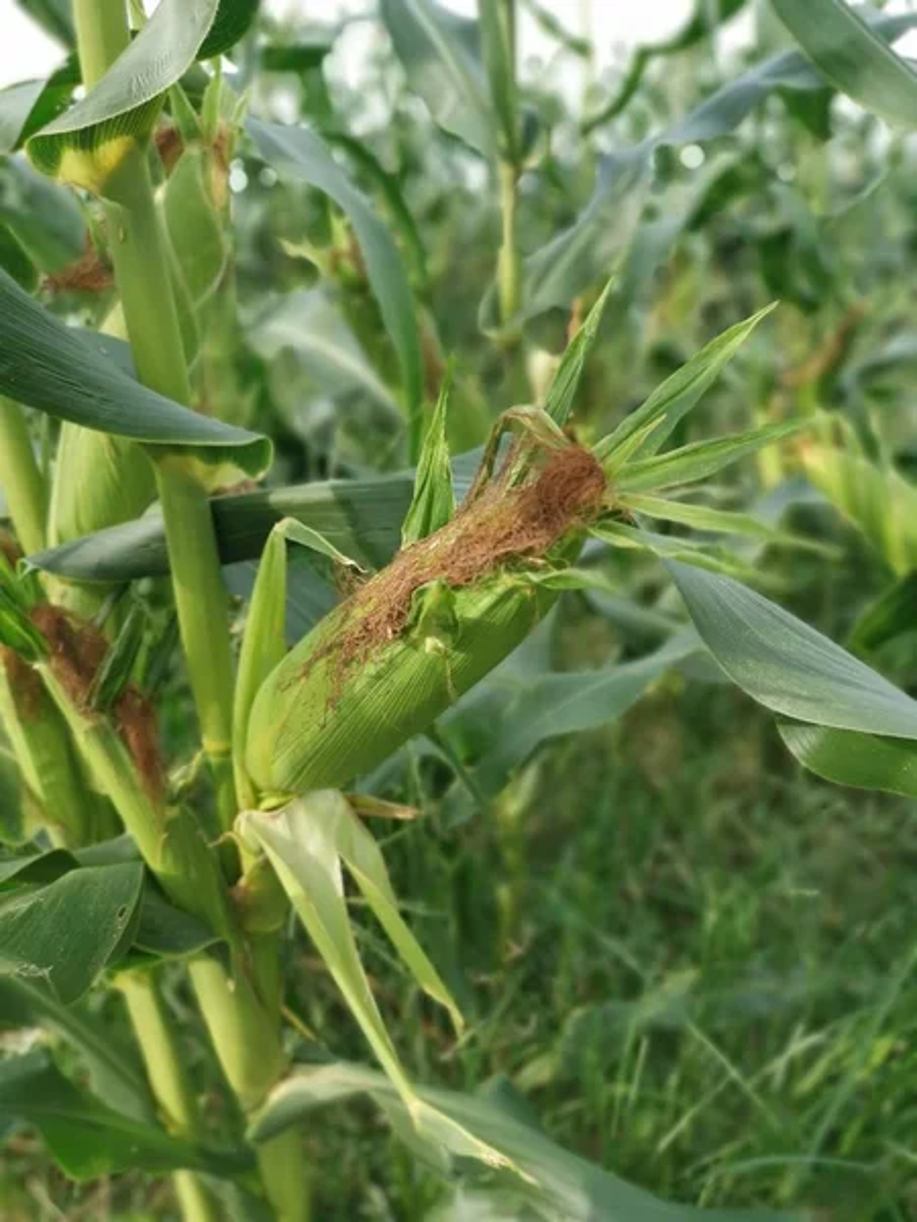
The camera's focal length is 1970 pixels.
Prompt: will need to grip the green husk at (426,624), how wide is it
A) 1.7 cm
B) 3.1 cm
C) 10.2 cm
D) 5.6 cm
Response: D

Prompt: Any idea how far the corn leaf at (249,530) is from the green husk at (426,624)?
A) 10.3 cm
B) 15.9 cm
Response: B

